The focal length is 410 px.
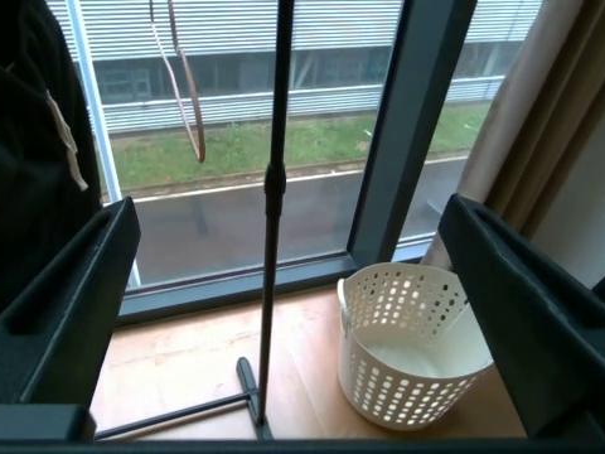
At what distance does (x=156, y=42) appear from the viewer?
94.2 cm

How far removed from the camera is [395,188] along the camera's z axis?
122.9 cm

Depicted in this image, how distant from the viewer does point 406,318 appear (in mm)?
1325

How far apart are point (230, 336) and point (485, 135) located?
957mm

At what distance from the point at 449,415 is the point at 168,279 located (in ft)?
3.24

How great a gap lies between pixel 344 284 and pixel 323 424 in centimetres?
41.1

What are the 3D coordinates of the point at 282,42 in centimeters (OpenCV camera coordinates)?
(-2.4, -22.1, 49.1)

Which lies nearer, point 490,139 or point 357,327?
point 490,139

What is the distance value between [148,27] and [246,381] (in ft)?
3.24

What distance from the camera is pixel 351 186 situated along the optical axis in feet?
4.64

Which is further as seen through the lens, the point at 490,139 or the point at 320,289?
the point at 320,289

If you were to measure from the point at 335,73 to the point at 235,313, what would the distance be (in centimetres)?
83.7

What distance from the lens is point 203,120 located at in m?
1.10

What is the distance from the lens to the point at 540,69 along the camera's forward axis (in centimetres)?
96.8

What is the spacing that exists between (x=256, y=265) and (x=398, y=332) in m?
0.54

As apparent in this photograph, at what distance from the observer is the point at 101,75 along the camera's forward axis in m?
0.94

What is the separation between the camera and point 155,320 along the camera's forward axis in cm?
135.2

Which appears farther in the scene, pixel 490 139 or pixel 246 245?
pixel 246 245

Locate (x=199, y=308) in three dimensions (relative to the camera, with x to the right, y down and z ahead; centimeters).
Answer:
(-35.7, 28.1, 139.1)

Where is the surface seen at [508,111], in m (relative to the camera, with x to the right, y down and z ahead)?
(0.493, -0.278, 1.036)

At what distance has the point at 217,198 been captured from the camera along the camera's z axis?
1271mm
